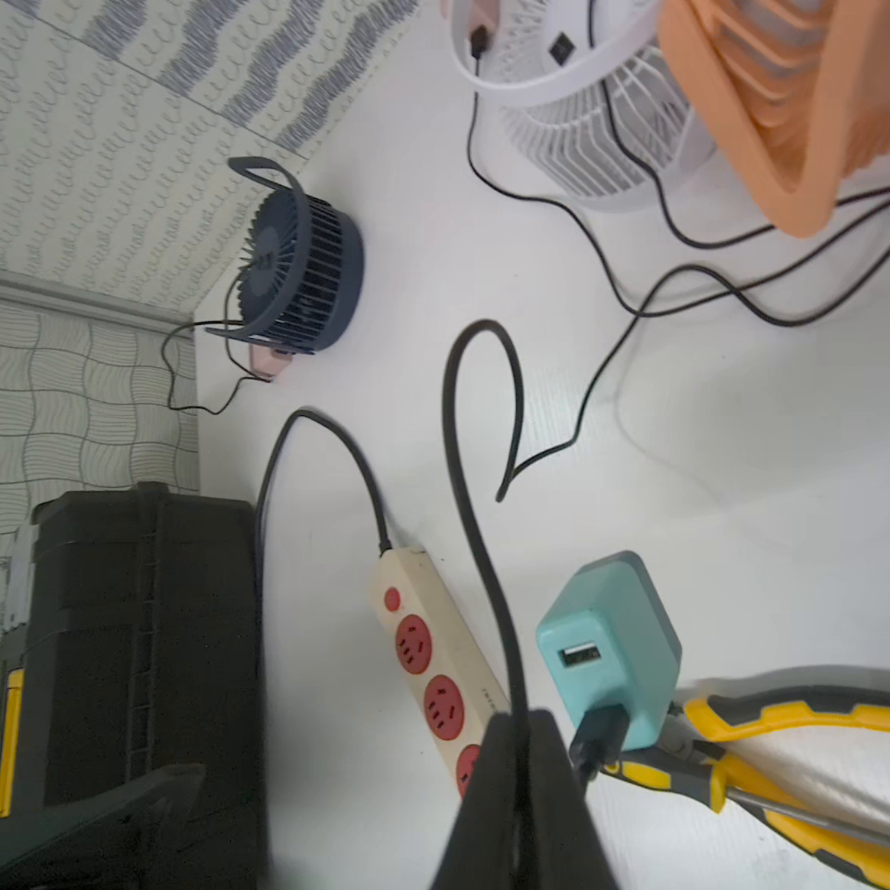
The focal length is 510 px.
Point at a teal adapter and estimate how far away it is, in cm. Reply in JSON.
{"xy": [607, 635], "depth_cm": 12.3}
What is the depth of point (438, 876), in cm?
6.0
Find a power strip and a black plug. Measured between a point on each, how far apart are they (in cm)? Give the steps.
Power strip: pixel (449, 673), depth ≈ 33.9 cm
Black plug: pixel (602, 731), depth ≈ 12.0 cm
Gap in the image plane ≈ 10.0 cm
Depth gap = 33.9 - 12.0 = 21.9 cm
Total distance = sqrt(gap in the image plane^2 + depth gap^2) = sqrt(10.0^2 + 21.9^2) = 24.1 cm
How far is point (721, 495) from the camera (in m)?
0.267
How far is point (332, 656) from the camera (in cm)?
47.8
